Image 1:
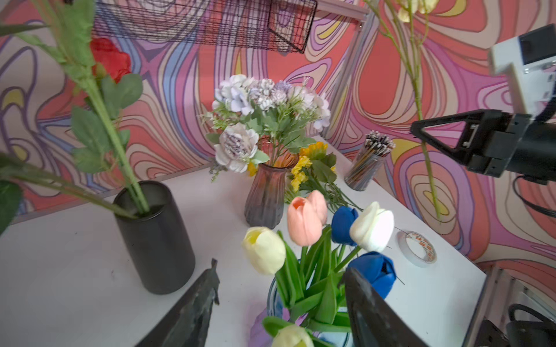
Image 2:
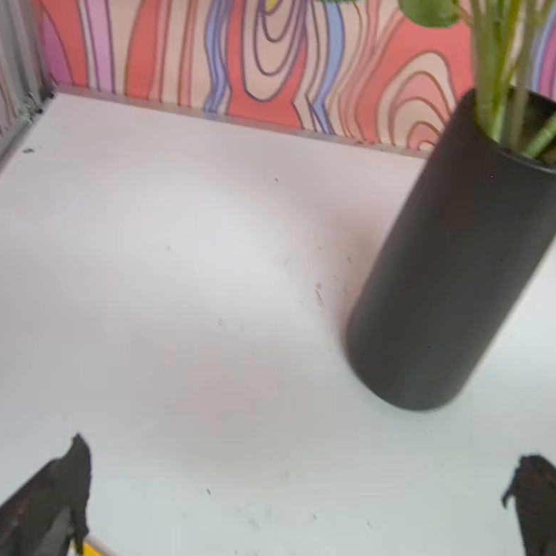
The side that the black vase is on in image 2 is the right.
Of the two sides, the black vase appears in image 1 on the left.
